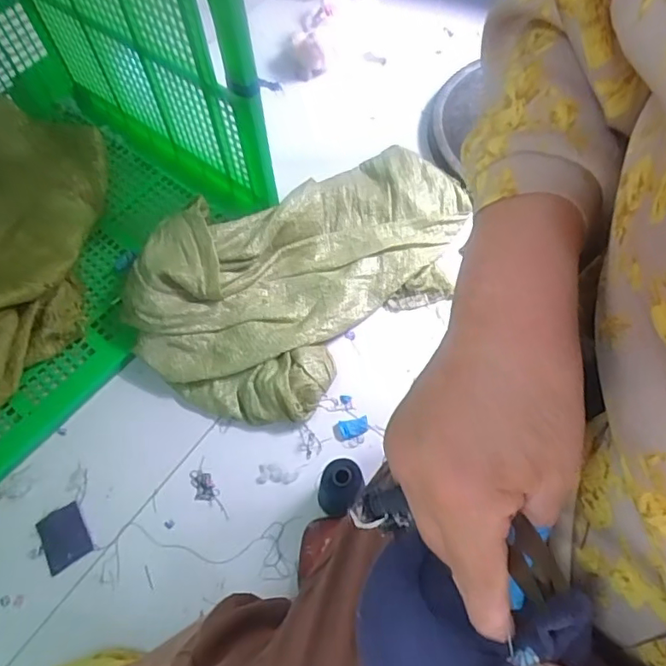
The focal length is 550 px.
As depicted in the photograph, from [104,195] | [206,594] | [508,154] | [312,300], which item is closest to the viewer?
[508,154]

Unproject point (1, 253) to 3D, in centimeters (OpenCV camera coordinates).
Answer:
(-51.4, -12.4, 85.9)

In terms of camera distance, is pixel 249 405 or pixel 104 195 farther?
pixel 104 195

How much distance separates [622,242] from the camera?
0.752 feet

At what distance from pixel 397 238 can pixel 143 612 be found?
68.1 centimetres

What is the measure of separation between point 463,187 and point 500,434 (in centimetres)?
86.4

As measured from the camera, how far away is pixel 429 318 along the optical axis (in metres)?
0.927

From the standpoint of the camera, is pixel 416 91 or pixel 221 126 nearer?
pixel 221 126

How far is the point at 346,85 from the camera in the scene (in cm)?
121.1

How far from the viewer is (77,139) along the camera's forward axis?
3.215 feet

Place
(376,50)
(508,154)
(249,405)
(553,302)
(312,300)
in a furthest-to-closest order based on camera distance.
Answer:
(376,50) > (312,300) > (249,405) > (508,154) > (553,302)

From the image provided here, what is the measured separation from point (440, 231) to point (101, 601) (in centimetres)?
76.5

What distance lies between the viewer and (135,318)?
83.6cm

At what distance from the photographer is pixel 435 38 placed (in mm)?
1226

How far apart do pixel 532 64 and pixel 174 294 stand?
66.7 cm

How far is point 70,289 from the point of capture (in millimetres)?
898

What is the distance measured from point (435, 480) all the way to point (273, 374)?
0.633 metres

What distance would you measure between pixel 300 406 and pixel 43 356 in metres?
0.412

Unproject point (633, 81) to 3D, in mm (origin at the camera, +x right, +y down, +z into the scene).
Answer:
(133, -111, 245)

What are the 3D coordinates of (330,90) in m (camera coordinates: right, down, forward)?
(-0.005, -0.524, 1.201)

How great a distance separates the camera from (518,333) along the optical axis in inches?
8.62

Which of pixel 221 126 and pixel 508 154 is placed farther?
pixel 221 126

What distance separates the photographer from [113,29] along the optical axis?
0.850 meters
